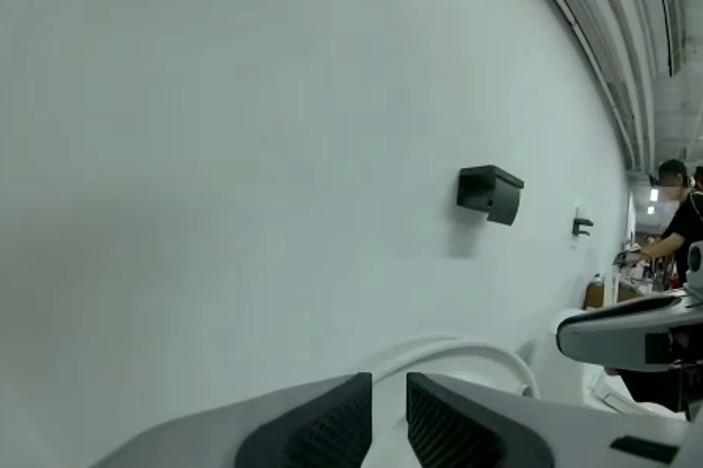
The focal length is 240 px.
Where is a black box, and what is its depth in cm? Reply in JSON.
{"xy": [490, 192], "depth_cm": 53.5}
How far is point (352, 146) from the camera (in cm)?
42.6
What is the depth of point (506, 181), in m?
0.543
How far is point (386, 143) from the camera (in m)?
0.465
